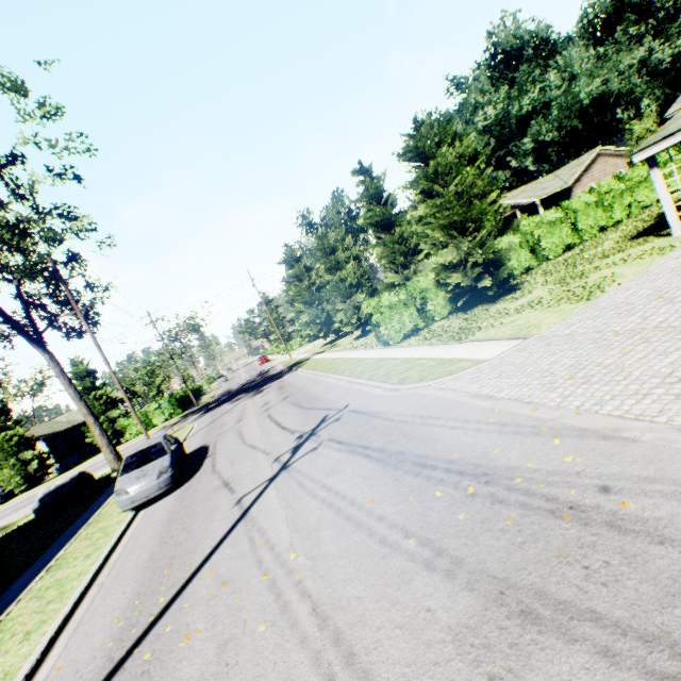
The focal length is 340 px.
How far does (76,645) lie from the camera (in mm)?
5586

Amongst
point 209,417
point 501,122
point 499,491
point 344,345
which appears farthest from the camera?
point 501,122

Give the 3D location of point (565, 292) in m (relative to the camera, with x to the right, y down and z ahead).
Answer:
(8.25, -1.77, 12.48)

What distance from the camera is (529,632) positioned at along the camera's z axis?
2799mm

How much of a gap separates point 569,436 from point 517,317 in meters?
8.55

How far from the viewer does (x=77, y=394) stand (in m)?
21.0

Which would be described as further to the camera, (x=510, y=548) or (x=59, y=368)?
(x=59, y=368)

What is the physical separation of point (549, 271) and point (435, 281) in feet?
19.4

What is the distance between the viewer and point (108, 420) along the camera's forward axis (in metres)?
37.4

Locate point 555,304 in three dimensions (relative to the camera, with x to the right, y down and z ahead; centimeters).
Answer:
(722, -119, 1141)

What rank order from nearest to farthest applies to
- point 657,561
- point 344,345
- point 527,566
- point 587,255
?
point 657,561 < point 527,566 < point 587,255 < point 344,345

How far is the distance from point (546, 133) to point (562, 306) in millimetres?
54888

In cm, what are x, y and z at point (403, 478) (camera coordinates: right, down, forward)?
(108, 234, 579)

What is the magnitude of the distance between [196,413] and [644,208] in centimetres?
4058

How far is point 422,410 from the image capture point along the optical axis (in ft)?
27.0

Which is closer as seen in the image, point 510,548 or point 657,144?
point 510,548

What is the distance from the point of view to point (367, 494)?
583 centimetres

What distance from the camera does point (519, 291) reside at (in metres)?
16.6

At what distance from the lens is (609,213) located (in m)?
23.3

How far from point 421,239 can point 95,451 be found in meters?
48.3

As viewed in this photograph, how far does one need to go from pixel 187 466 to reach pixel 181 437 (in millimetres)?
8615

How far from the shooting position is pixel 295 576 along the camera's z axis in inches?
186
